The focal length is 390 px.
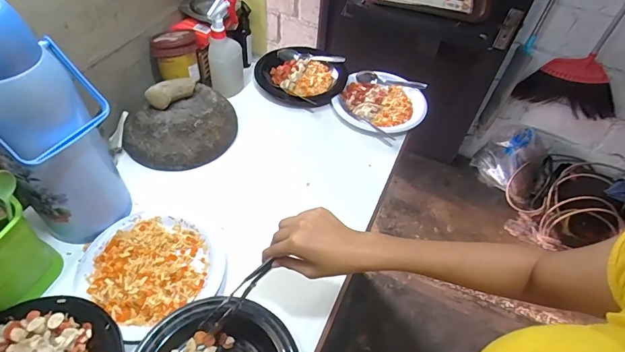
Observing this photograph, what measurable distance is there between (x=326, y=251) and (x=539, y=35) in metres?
1.41

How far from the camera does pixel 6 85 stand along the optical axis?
456 mm

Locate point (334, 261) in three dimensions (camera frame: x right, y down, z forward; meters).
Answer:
(0.025, 0.098, 0.447)

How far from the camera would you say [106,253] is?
0.63 metres

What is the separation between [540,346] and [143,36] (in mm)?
837

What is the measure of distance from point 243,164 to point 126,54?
314 millimetres

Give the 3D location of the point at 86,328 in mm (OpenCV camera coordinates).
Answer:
(-317, 214, 547)

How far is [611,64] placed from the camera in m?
1.36

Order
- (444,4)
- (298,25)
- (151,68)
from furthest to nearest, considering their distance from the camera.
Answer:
(298,25)
(444,4)
(151,68)

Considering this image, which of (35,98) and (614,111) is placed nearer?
(35,98)

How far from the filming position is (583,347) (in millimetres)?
231

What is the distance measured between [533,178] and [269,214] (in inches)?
57.34

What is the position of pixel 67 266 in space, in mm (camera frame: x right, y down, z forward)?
(-394, 146, 626)

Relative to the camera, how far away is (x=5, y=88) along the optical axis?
17.94 inches

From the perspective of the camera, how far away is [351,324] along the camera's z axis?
4.667 ft

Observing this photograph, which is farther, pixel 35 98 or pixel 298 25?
pixel 298 25

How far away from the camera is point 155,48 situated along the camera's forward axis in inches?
31.38

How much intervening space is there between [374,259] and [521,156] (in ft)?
4.88

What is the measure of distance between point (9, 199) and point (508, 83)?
1696 millimetres

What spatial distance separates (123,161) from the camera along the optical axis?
0.79 m

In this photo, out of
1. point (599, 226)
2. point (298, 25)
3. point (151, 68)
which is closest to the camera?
point (151, 68)

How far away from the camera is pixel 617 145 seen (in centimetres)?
159.5

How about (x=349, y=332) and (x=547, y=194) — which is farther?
(x=547, y=194)
